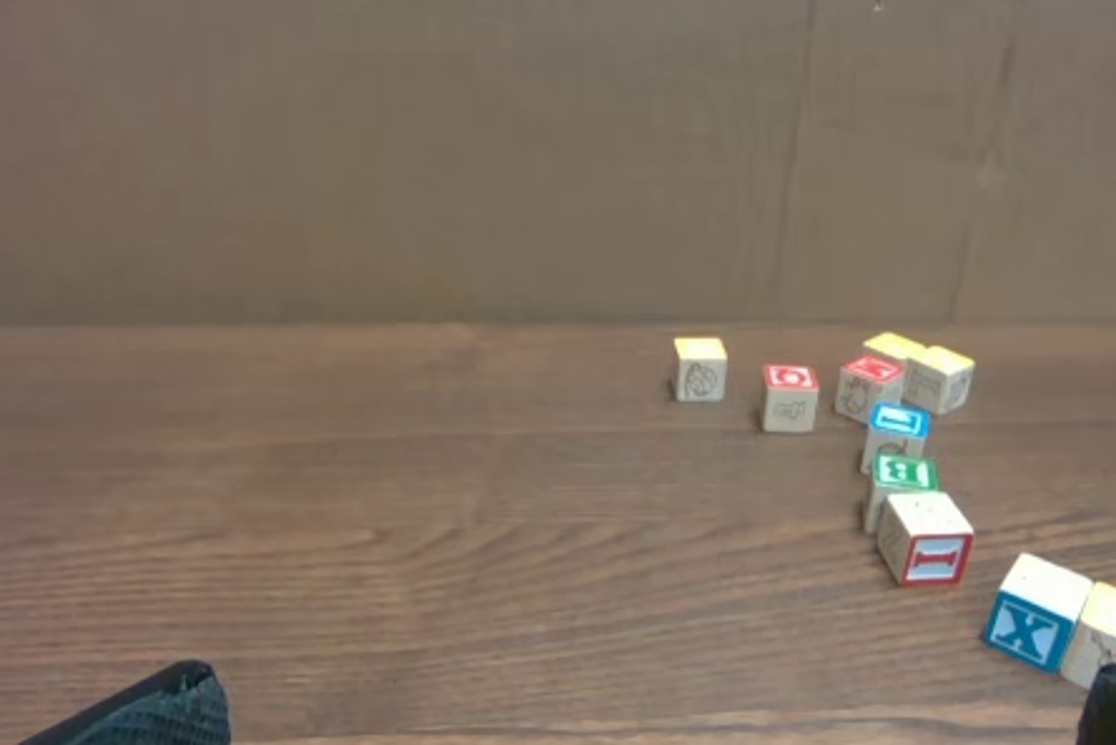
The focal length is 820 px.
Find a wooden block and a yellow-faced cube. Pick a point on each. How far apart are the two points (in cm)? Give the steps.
Wooden block: at (1042, 598), depth: about 31.8 cm
Yellow-faced cube: at (941, 369), depth: about 49.4 cm
Offset across the image: about 10.4 cm
Depth offset = 49.4 - 31.8 = 17.6 cm
Total distance = sqrt(offset across the image^2 + depth offset^2) = sqrt(10.4^2 + 17.6^2) = 20.4 cm
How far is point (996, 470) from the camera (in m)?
0.456
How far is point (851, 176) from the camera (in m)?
0.581
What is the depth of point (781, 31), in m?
0.529
